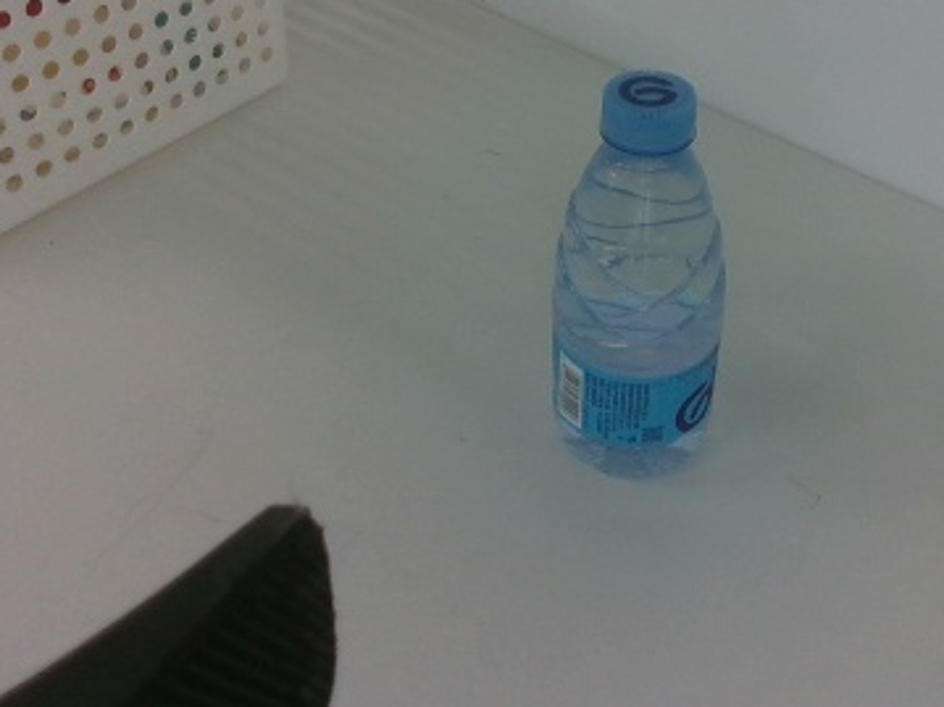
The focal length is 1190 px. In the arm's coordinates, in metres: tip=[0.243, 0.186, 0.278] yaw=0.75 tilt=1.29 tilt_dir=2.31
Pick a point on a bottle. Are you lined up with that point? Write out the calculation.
Bottle: at (637, 272)
Spot straight below the gripper: below the picture
Error right in the picture ≈ 0.002 m
Error up in the picture ≈ 0.253 m
Picture right, in the arm's axes = (cos(yaw), sin(yaw)) = (cos(0.75), sin(0.75)) = (0.732, 0.682)
Picture up, in the arm's axes = (-sin(yaw), cos(yaw)) = (-0.682, 0.732)
Move = error right * picture right + error up * picture up = 0.002 * (0.732, 0.682) + 0.253 * (-0.682, 0.732) = (-0.171, 0.187) m
Goal = tip + move = (0.243, 0.186) + (-0.171, 0.187) = (0.072, 0.373) m
Length of the move = sqrt((-0.171)^2 + 0.187^2) = 0.253 m
Lined up (within 0.02 m)? 0.253 >= 0.02, so no
